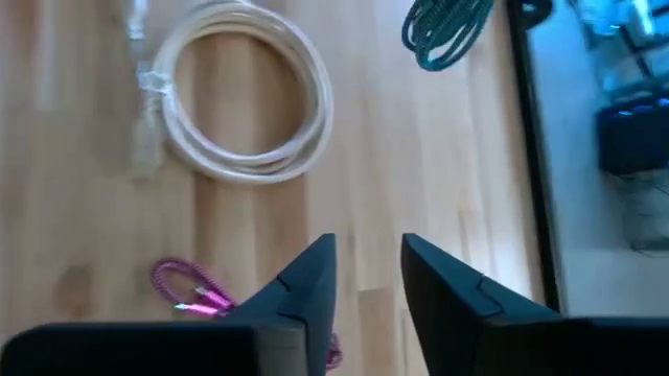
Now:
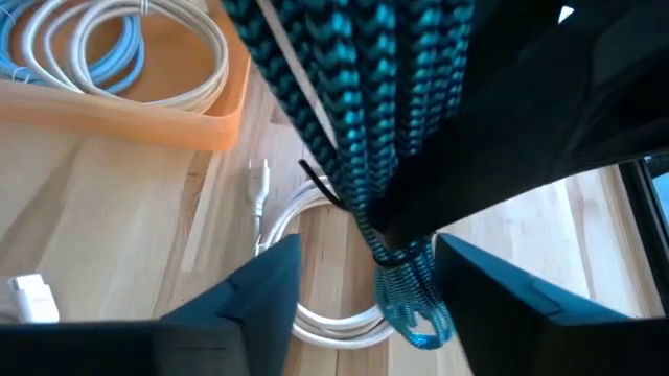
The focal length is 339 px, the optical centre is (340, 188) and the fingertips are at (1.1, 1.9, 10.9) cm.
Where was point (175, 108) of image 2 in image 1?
out of view
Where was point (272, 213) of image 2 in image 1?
[155, 38]
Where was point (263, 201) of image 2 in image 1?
[140, 21]
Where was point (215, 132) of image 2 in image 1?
out of view
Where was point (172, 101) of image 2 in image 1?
out of view
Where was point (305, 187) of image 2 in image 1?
[206, 2]
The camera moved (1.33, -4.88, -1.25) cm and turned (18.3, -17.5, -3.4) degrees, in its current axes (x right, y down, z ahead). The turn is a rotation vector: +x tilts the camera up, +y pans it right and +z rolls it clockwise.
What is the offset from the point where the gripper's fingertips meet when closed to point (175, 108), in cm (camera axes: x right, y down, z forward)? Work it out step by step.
In image 1: out of view, so can't triangulate
Estimated depth ≈ 26.8 cm
Right of the camera ≈ -13.2 cm
Down from the camera ≈ -6.4 cm
Offset = (right, down, depth) − fingertips = (-13.2, -6.4, 26.8) − (1.1, 1.9, 10.9) = (-14.3, -8.3, 15.9) cm
Would closing now pinch that exact spot? no
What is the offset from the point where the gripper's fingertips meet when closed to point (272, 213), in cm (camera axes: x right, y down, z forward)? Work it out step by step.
In image 1: (155, 38)
Lens distortion: small
Without the rotation = (155, 38) rotated by (-18.3, 17.5, 3.4) degrees = (287, 158)
Disparity in y = 158 − 213 = -55 px
Pixels from centre = 158 − 188 = -30 px
Depth = (focal length × move down − pixels from centre × move ahead) / disparity = (339 × (-4.88) − (-30) × (-1.25)) / (-55) = (-1654.32 − 37.5) / (-55) = -1691.82 / (-55) = 30.8 cm
Right of the camera = (x − centre x) × depth / focal length = (272 − 340) × 30.8 / 339 = -6.2 cm
Down from the camera = (y − centre y) × depth / focal length = (213 − 188) × 30.8 / 339 = 2.3 cm
Offset = (right, down, depth) − fingertips = (-6.2, 2.3, 30.8) − (1.1, 1.9, 10.9) = (-7.3, 0.4, 19.9) cm
Would closing now pinch that exact spot? no
